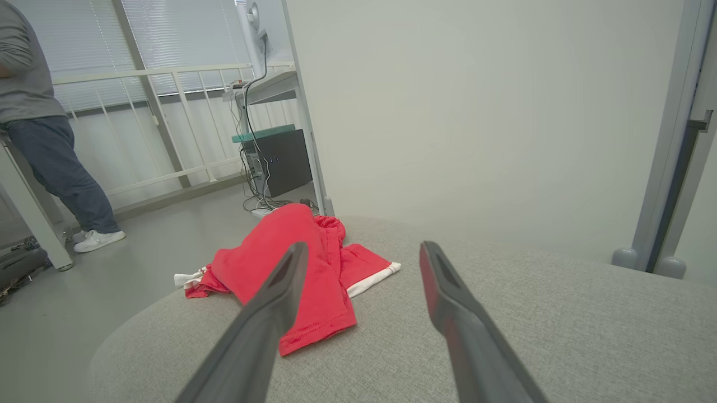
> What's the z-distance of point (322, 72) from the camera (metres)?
0.91 metres.
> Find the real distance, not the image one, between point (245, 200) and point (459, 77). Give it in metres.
2.14 metres.
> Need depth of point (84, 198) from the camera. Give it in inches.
69 inches.
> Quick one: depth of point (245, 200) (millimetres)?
2388 millimetres.
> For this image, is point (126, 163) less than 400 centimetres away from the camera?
Yes.
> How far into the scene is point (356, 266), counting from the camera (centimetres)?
37 centimetres.
